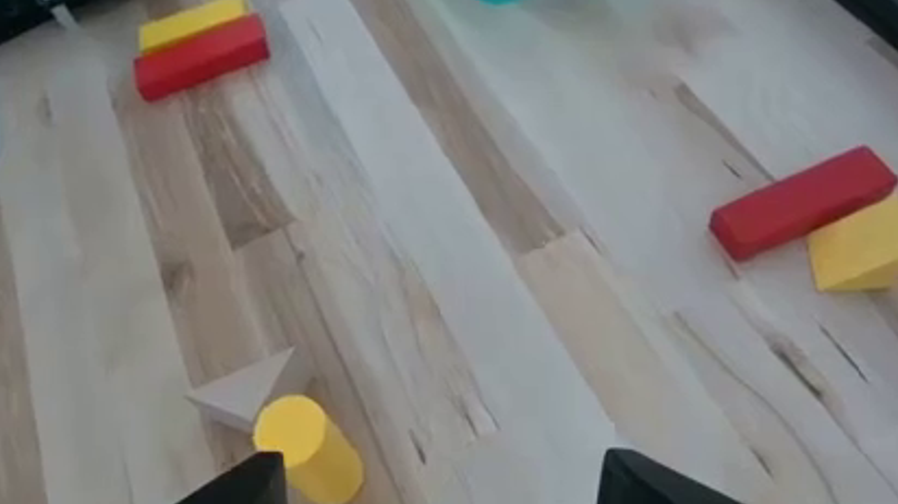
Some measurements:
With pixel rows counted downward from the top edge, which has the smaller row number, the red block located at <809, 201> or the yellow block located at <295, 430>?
the red block

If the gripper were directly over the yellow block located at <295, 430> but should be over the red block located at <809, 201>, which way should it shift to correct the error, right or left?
right

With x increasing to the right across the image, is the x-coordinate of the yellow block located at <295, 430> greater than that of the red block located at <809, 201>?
no

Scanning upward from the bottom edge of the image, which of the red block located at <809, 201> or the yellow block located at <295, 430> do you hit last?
the red block

